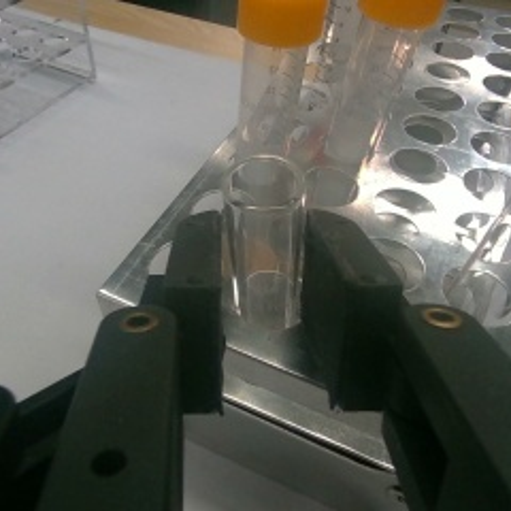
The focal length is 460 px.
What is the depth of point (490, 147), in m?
0.159
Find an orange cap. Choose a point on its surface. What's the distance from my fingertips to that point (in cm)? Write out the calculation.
Where the fingertips would meet: at (266, 282), depth ~ 11.2 cm
Orange cap: at (282, 24), depth ~ 10.5 cm
Ahead = object depth - fingertip depth = 10.5 - 11.2 = -0.7 cm
Right of the fingertips ~ 0.3 cm
Down from the fingertips ~ -5.9 cm
Distance = sqrt(ahead**2 + right**2 + down**2) = sqrt((-0.7)**2 + 0.3**2 + (-5.9)**2) = 5.9 cm
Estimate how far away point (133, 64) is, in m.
0.342
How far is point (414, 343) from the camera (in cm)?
6.7
